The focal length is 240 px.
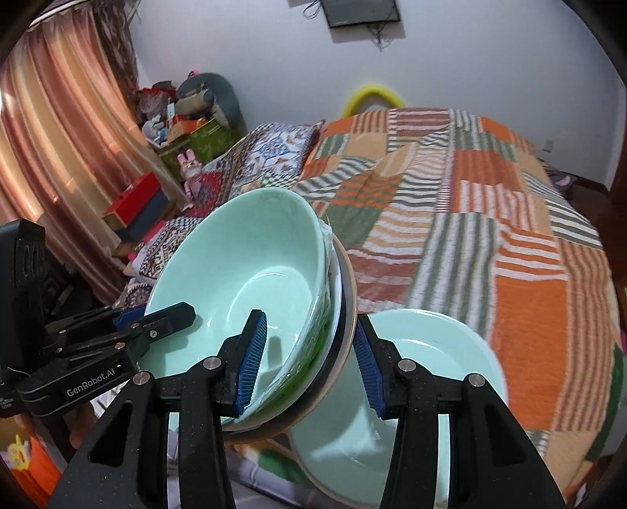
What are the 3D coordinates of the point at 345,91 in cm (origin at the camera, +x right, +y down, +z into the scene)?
(23.2, -101.7, 119.3)

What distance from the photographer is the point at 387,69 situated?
1002 millimetres

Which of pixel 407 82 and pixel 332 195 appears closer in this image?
pixel 332 195

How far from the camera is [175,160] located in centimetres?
135.2

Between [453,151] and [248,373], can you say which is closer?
[248,373]

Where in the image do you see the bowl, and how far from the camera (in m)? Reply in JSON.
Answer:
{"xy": [243, 282], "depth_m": 0.174}

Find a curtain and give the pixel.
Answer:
(59, 138)

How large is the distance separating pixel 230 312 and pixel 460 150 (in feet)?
1.926

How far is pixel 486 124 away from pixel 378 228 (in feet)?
1.899

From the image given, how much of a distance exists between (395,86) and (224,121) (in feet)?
3.571

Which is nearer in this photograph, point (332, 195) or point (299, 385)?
point (299, 385)

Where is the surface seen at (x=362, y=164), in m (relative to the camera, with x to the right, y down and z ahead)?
(0.137, -0.235, 0.553)

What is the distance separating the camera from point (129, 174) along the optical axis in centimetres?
122.4

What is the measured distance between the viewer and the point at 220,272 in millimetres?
173

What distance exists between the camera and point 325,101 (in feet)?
4.192

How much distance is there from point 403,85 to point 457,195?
3.920 feet

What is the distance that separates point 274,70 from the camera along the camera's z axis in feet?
3.823

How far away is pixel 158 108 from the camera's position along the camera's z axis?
127.3 centimetres

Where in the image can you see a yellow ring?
[370, 91]

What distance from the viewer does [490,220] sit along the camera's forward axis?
10.66 inches
